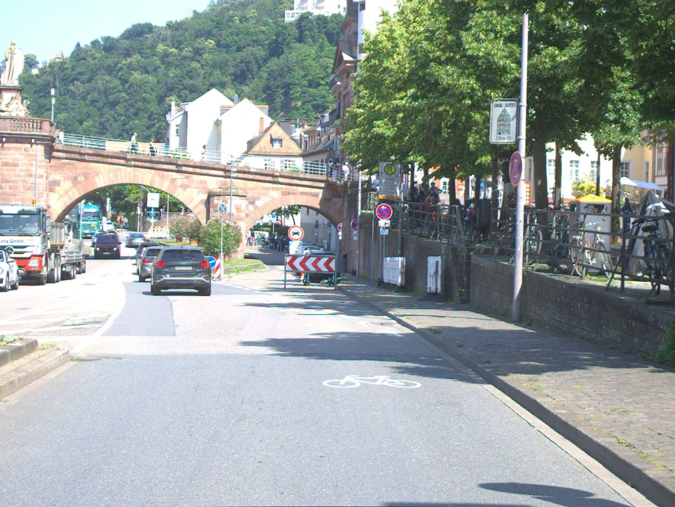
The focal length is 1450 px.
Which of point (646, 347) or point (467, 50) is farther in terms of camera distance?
point (467, 50)

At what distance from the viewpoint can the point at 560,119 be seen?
95.9 feet

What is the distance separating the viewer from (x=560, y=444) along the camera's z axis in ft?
35.4

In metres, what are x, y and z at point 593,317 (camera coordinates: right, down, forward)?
(3.65, 0.91, 20.66)

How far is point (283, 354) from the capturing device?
63.2 feet

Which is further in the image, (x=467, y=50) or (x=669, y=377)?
(x=467, y=50)

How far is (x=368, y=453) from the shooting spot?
10.1 meters

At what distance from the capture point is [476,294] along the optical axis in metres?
34.4

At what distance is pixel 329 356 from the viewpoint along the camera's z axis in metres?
18.8

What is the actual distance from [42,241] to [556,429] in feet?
152

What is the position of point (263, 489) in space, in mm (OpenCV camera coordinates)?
(-451, 1425, 8820)

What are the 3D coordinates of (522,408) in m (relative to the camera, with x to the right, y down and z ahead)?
(1.68, 1.40, 13.18)

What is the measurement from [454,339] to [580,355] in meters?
3.40

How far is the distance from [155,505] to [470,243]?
1233 inches

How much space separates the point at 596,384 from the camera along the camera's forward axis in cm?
1417

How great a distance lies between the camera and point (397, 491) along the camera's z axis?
338 inches

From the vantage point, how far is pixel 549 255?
2663cm

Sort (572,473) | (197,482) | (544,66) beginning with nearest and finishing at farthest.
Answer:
(197,482)
(572,473)
(544,66)

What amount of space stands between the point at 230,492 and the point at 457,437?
298 centimetres

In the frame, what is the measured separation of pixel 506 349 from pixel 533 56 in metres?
9.95

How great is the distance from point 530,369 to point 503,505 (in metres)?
8.08

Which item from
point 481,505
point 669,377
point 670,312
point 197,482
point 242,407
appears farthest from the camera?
point 670,312

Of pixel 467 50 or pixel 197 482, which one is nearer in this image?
pixel 197 482
